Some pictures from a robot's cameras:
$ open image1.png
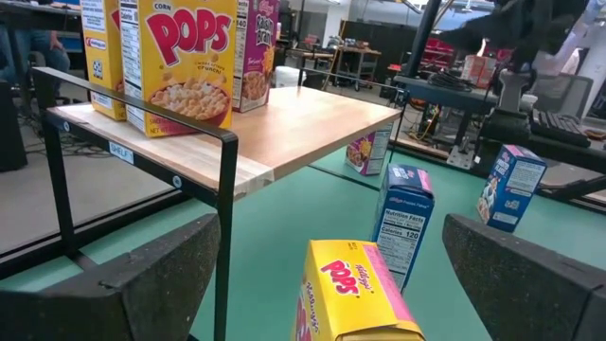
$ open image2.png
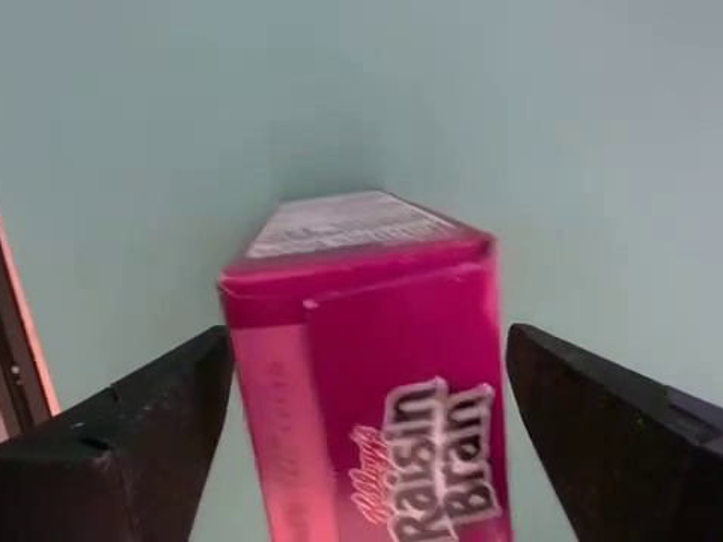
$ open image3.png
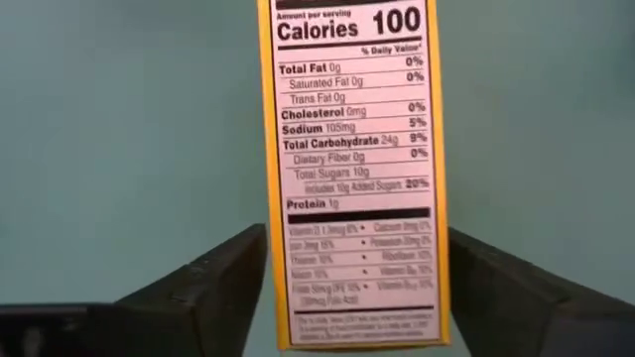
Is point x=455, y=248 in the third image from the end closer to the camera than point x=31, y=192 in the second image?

yes

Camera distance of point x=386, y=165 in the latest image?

around 0.084 m

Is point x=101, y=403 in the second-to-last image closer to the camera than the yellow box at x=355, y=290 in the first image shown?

yes

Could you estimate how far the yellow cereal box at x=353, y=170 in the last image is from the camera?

around 0.084 m

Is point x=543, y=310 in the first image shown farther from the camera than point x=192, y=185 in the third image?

no

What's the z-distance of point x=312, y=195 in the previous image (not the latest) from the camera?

around 0.190 m

